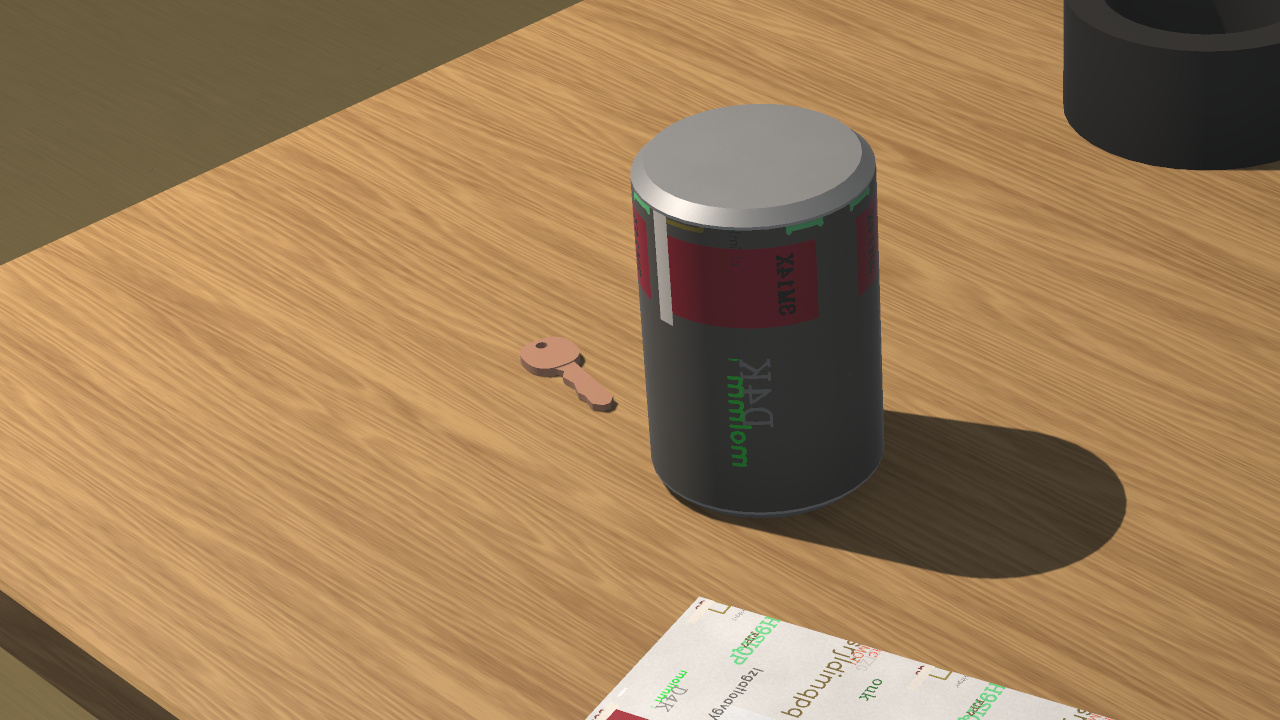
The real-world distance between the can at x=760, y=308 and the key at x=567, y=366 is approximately 14cm.
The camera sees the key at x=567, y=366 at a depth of 108cm.
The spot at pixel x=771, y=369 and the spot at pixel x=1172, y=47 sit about 26cm from each other.
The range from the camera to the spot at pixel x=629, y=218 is 117cm.
